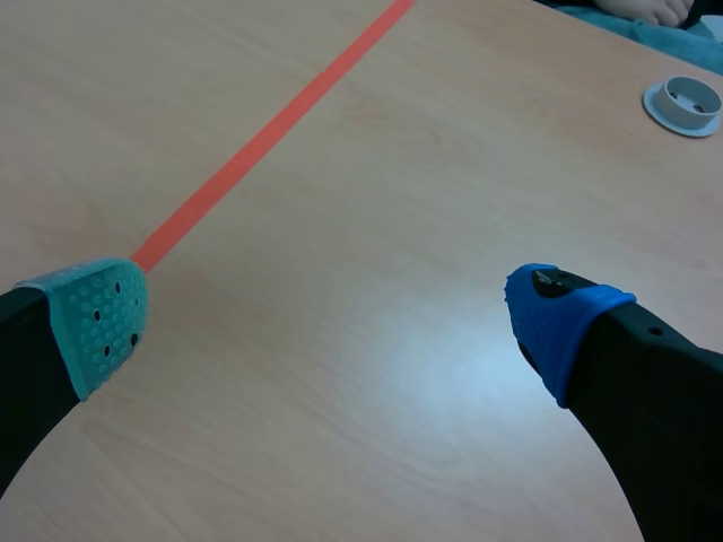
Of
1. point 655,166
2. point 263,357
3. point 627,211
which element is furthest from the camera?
point 655,166

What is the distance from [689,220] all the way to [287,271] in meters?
0.356

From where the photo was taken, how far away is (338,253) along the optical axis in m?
0.341

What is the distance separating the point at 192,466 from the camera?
0.851 feet

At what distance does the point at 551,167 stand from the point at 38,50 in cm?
49.8

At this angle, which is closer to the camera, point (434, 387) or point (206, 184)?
point (434, 387)

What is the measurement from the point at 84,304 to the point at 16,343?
0.015 meters

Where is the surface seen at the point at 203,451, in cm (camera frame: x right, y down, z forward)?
(-9.9, 11.0, 26.4)

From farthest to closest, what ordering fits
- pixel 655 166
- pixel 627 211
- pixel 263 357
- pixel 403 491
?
pixel 655 166
pixel 627 211
pixel 263 357
pixel 403 491

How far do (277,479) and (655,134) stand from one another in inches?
18.48

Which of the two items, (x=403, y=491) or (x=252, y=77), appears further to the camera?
(x=252, y=77)

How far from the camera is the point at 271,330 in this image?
1.004 feet

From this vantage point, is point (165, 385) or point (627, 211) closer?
point (165, 385)

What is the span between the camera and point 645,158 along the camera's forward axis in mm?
424

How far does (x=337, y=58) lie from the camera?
17.90 inches

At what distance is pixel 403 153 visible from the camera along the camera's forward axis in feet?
1.304

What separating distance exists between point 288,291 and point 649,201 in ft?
1.088

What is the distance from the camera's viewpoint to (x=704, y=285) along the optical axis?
357 mm

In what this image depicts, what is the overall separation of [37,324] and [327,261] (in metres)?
0.256

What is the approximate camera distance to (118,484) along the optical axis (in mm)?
250

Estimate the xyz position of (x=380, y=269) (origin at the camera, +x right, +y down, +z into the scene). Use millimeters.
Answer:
(9, 0, 337)

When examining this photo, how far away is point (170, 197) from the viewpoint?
0.351 metres

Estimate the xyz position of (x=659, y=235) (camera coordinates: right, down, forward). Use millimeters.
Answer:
(252, -29, 379)
